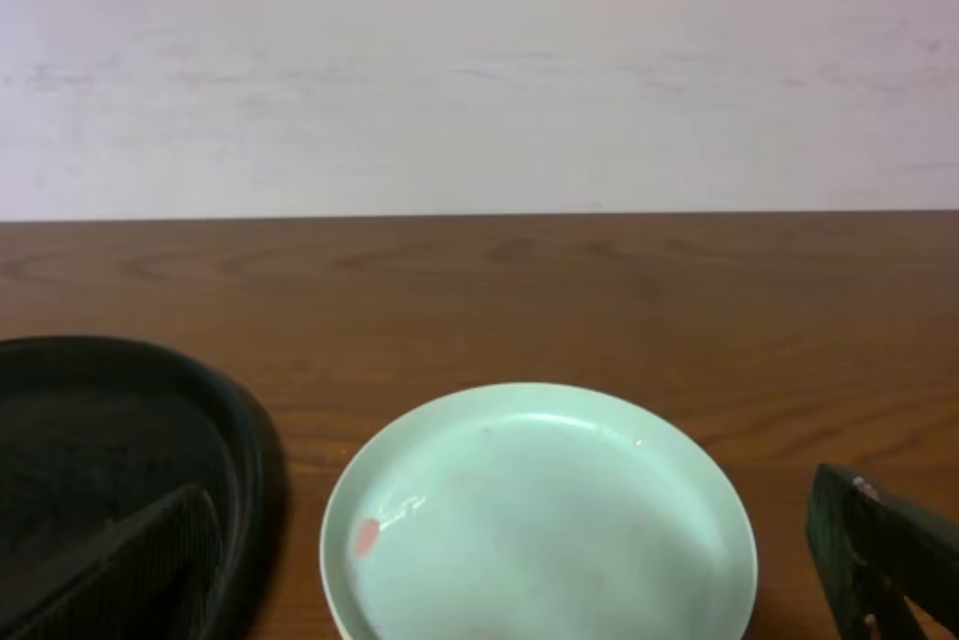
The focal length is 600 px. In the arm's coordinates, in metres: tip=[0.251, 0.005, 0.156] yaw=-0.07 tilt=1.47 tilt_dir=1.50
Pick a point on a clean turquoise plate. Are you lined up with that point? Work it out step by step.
Clean turquoise plate: at (533, 517)
Spot straight below the gripper: below the image
Offset right in the image ≈ 0.017 m
Offset up in the image ≈ 0.138 m
Image right, in the arm's axes = (cos(yaw), sin(yaw)) = (cos(-0.07), sin(-0.07)) = (0.998, -0.070)
Image up, in the arm's axes = (-sin(yaw), cos(yaw)) = (0.070, 0.998)
Move = offset right * image right + offset up * image up = 0.017 * (0.998, -0.070) + 0.138 * (0.070, 0.998) = (0.027, 0.137) m
New position = tip + move = (0.251, 0.005) + (0.027, 0.137) = (0.278, 0.142) m
Length of the move = sqrt(0.027^2 + 0.137^2) = 0.140 m
Lined up (within 0.02 m)? 0.140 >= 0.02, so no
